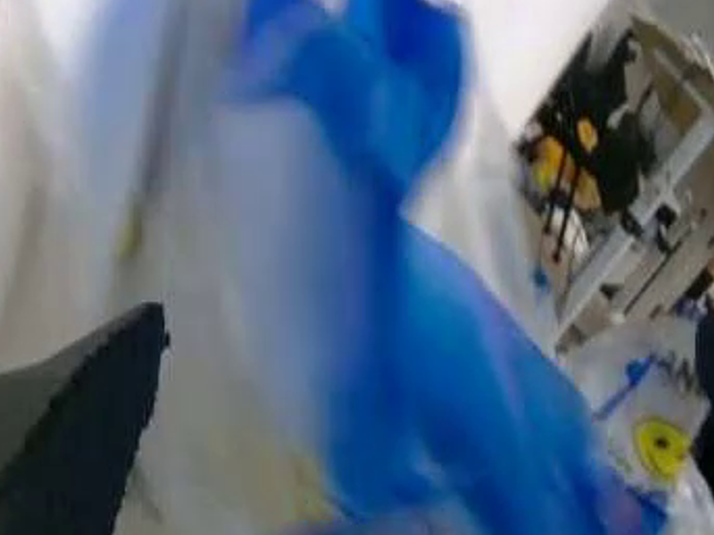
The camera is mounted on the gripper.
What is the distance between the camera and point column 712, row 171?
=> It's 191.8 cm away.
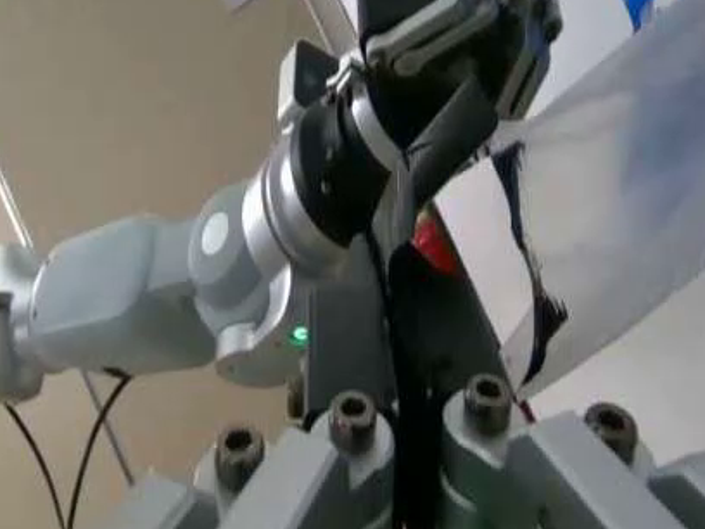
What is the distance between the camera and point column 391, row 130?
=> It's 26.3 cm away.
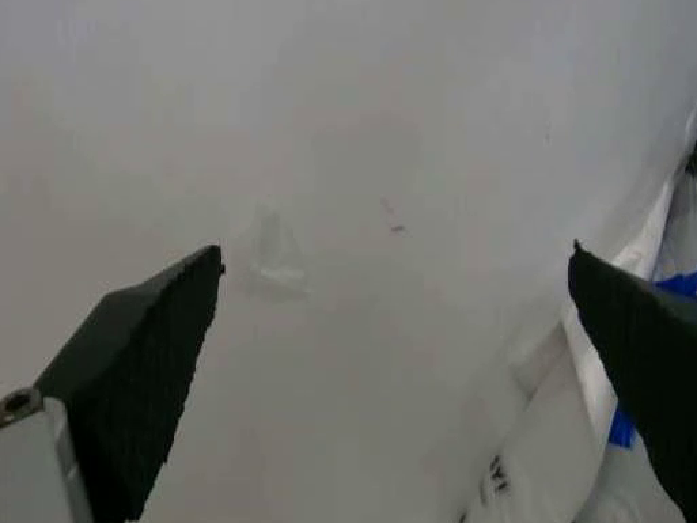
What is the distance between the camera and the bag @ column 684, row 224?
=> It's 37.5 cm away.
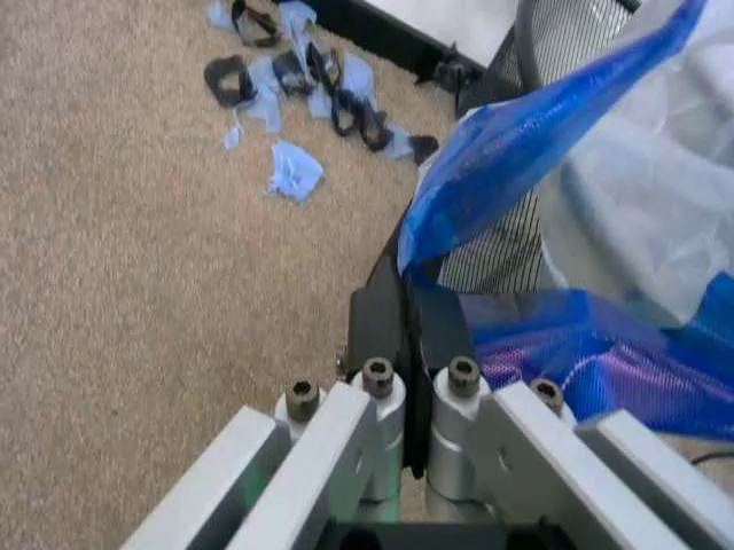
What is the distance between the camera and point column 582, row 119?
=> It's 9.3 cm away.
